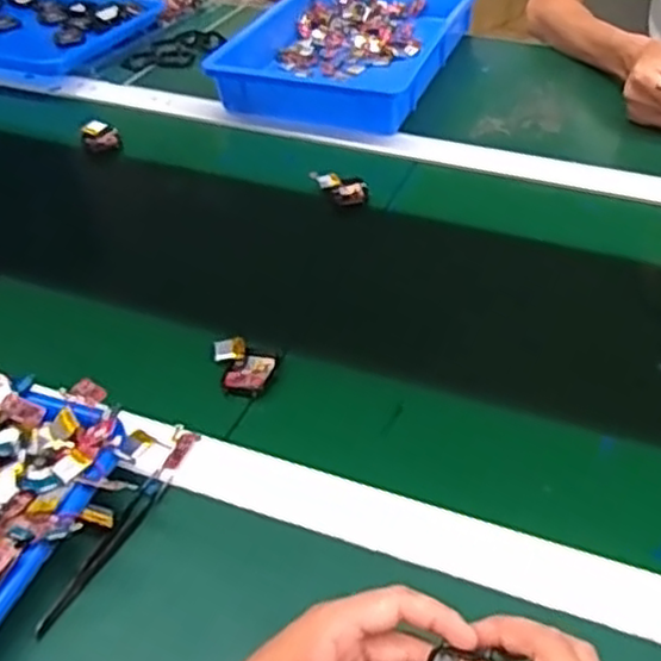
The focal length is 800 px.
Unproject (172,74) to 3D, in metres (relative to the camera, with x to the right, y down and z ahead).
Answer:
(-0.199, -0.330, 1.025)

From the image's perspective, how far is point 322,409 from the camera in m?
0.616

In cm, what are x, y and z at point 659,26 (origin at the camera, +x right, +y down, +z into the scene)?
(49.7, -45.8, 111.2)

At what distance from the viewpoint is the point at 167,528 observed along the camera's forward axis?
0.561 metres

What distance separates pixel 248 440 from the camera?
0.612 m

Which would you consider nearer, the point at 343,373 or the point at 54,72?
the point at 343,373

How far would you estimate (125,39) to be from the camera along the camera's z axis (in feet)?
3.422

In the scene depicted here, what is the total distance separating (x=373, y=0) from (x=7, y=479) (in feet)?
2.613

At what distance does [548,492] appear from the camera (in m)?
0.537

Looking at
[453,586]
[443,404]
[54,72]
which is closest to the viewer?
[453,586]

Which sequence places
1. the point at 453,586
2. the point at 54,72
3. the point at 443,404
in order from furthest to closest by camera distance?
1. the point at 54,72
2. the point at 443,404
3. the point at 453,586

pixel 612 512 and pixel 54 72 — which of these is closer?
pixel 612 512

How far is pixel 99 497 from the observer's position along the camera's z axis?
0.551m

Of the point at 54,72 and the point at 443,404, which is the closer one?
the point at 443,404

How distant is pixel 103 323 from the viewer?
0.752 meters

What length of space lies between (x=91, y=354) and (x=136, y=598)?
271 millimetres

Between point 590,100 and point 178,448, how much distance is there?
1.990 ft

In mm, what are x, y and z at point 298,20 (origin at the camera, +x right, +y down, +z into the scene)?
(-42, -411, 1029)

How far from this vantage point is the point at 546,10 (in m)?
0.974

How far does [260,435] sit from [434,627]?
22.6 centimetres

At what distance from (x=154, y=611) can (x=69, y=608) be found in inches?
1.91

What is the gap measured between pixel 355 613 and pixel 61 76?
30.89 inches

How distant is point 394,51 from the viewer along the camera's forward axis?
984mm
